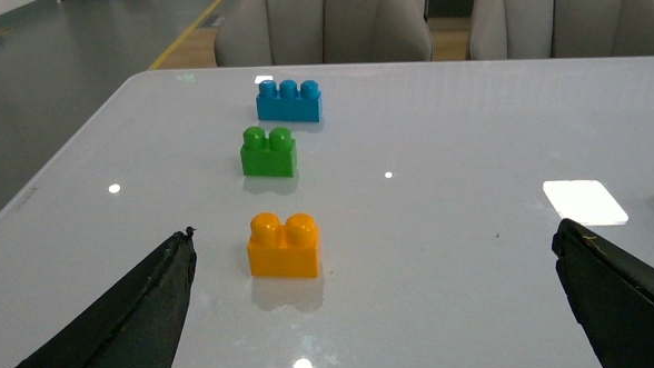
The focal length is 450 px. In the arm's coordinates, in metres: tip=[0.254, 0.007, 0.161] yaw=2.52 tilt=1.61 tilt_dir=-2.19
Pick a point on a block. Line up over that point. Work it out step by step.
Block: pixel (281, 251)
Going straight down, the gripper lands: below the image
Error right in the image ≈ -0.041 m
Error up in the image ≈ 0.227 m
Image right, in the arm's axes = (cos(yaw), sin(yaw)) = (cos(2.52), sin(2.52)) = (-0.813, 0.582)
Image up, in the arm's axes = (-sin(yaw), cos(yaw)) = (-0.582, -0.813)
Move = error right × image right + error up × image up = -0.041 × (-0.813, 0.582) + 0.227 × (-0.582, -0.813) = (-0.099, -0.208) m
New position = tip + move = (0.254, 0.007) + (-0.099, -0.208) = (0.155, -0.201) m
Length of the move = √((-0.099)² + (-0.208)²) = 0.230 m
Lined up before the move (within 0.02 m)? 0.230 ≥ 0.02, so no
